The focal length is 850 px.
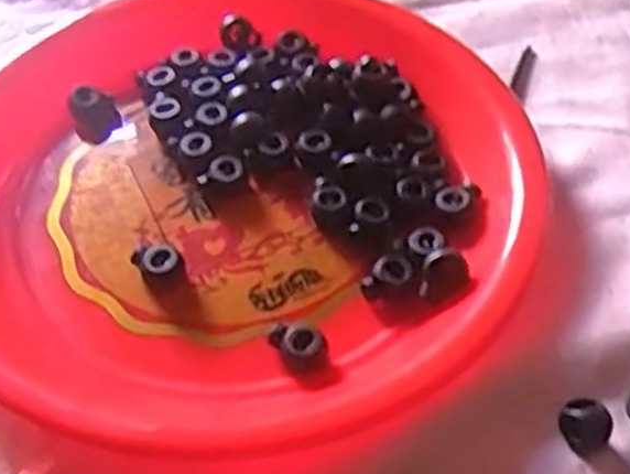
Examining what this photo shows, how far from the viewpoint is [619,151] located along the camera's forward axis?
1.302ft

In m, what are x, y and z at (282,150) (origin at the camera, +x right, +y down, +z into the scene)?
(-0.015, -0.039, 0.383)

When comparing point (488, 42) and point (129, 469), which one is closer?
point (129, 469)

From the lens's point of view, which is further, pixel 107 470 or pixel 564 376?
pixel 564 376

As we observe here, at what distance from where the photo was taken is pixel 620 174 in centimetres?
38.8

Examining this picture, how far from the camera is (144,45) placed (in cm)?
42.1

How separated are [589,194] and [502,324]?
9.8cm

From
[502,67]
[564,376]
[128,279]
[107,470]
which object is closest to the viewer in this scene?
[107,470]

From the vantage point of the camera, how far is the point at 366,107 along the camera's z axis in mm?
393

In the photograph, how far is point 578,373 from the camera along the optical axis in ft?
1.034

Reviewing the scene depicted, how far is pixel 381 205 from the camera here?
36.1 cm

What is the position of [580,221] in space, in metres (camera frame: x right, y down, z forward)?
(0.113, -0.007, 0.364)

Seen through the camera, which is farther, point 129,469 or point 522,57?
point 522,57

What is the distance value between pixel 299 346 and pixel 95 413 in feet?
0.256

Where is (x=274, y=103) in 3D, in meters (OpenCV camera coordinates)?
(-0.019, -0.062, 0.395)

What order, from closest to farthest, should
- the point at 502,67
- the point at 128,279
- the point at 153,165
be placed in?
1. the point at 128,279
2. the point at 153,165
3. the point at 502,67

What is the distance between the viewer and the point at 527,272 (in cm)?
32.7

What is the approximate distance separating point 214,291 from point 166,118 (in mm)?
95

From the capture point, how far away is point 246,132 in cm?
38.5

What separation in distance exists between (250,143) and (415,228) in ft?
0.277

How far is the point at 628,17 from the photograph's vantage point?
45.3 centimetres

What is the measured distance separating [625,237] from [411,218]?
0.091m

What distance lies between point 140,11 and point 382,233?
17.7cm
